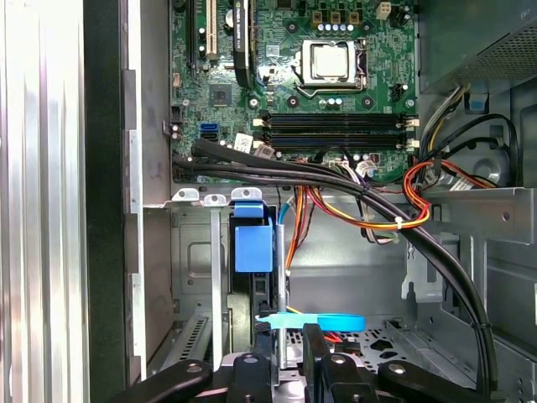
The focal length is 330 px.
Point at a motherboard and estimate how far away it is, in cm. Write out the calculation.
Position in the image: (288, 80)
Edge pixels: (170, 91), (414, 91)
Apparent span = 414 − 170 = 244 px
Physical span ≈ 24.7 cm
Depth = focal length × physical span / apparent span = 330 × 24.7 / 244 = 33.4 cm
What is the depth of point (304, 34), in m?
0.33
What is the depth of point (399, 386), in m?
0.10
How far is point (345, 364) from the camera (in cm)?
10.6
